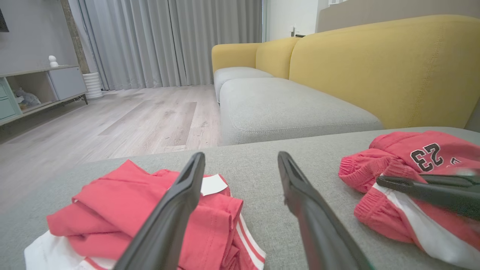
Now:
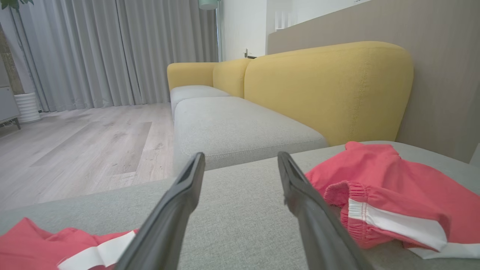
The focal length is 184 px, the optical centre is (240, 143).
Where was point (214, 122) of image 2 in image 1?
[263, 100]
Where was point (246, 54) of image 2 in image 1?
[294, 32]
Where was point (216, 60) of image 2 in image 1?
[260, 40]
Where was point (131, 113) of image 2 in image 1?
[178, 93]
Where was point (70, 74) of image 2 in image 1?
[126, 56]
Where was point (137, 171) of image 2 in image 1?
[186, 145]
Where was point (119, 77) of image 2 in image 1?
[168, 59]
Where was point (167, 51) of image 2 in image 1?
[212, 33]
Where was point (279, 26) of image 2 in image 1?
[334, 1]
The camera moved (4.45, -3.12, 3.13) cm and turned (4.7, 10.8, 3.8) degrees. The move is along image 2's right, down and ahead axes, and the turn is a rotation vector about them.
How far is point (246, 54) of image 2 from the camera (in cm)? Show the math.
Same point in image 1: (294, 32)
Lens distortion: small
With the camera's turn undone = (294, 32) rotated by (-4.7, -10.8, -3.8) degrees = (250, 53)
Shift in x = 250 - 246 = 4 px, too small to triangulate
Depth: about 217.3 cm
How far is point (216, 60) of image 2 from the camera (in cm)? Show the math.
Same point in image 1: (260, 40)
Lens distortion: small
With the camera's turn undone = (260, 40) rotated by (-4.7, -10.8, -3.8) degrees = (219, 59)
Shift in x = 219 - 216 = 3 px, too small to triangulate
Depth: about 340.5 cm
